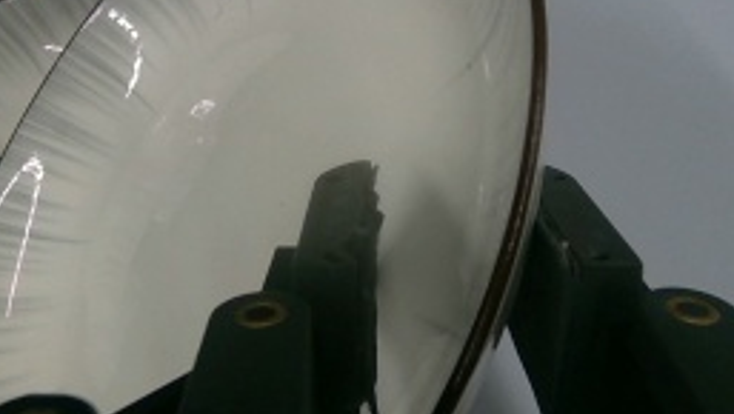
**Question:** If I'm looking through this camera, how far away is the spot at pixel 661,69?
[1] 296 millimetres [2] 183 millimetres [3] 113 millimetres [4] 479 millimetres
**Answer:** 2

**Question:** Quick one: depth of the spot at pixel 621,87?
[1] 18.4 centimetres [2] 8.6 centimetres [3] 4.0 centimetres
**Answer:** 1

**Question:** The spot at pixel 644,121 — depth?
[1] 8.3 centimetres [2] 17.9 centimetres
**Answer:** 2

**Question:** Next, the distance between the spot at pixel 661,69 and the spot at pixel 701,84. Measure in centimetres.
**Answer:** 1.2 centimetres

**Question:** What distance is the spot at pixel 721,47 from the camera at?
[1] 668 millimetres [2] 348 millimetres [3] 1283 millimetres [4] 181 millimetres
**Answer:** 4

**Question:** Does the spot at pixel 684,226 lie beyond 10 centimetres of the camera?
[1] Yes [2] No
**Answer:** 1

